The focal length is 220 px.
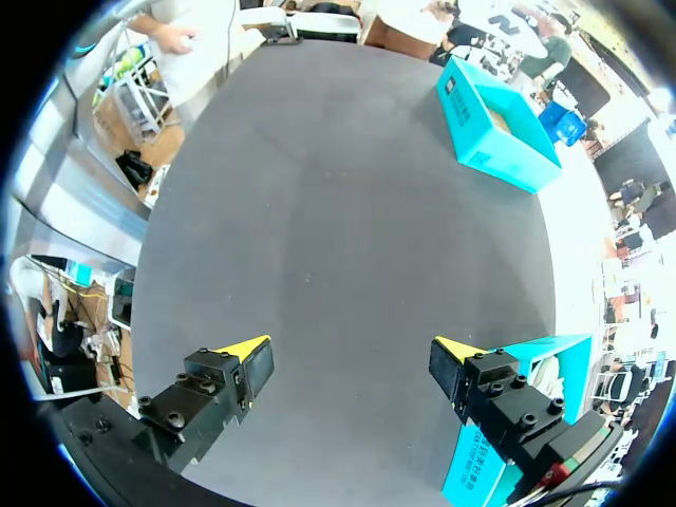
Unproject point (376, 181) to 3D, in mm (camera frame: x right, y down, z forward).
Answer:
(44, -144, 389)

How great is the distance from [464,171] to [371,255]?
1.020 ft

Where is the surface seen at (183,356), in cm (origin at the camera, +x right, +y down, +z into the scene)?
(-27.8, 15.9, 26.1)

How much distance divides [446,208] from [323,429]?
1.478ft

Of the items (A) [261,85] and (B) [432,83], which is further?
(B) [432,83]

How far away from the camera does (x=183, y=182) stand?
0.327 meters

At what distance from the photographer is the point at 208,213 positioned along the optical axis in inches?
12.74

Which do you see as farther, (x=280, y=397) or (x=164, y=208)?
(x=164, y=208)

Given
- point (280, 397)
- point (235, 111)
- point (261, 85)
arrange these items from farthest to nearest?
point (261, 85)
point (235, 111)
point (280, 397)

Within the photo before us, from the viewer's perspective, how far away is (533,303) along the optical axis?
1.286 feet

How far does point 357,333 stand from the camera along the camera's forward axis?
0.321 m

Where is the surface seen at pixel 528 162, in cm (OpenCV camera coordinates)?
(41.8, -23.2, 36.7)

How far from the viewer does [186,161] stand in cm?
33.8

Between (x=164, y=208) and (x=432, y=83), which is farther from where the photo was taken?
(x=432, y=83)

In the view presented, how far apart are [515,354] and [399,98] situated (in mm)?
635

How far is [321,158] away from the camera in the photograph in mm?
383

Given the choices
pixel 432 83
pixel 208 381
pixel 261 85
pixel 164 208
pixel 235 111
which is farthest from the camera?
pixel 432 83

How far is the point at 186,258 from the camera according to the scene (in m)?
0.299

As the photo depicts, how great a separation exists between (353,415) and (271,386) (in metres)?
0.134

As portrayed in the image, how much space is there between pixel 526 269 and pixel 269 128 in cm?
65.7

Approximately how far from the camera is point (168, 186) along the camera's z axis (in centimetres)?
32.0

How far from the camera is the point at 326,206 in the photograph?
1.183 feet

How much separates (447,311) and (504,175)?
0.388 metres
